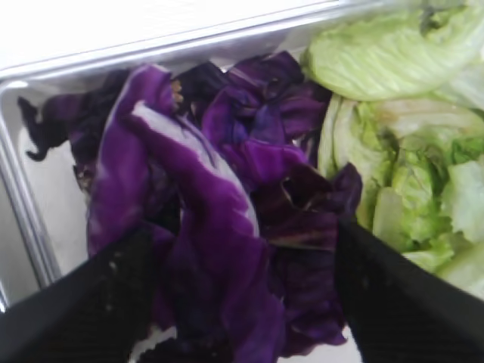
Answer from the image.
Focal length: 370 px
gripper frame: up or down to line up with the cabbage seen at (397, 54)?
In the gripper frame, pointing straight at the cabbage seen at (397, 54) requires the gripper to move up.
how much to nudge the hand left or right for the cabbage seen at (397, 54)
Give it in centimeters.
The left/right displacement of the cabbage seen at (397, 54) relative to the tool tip is 5.8 centimeters to the right.
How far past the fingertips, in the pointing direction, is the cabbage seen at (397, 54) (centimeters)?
In the gripper's forward direction, the gap from the tips to the cabbage seen at (397, 54) measures 4.3 centimeters.
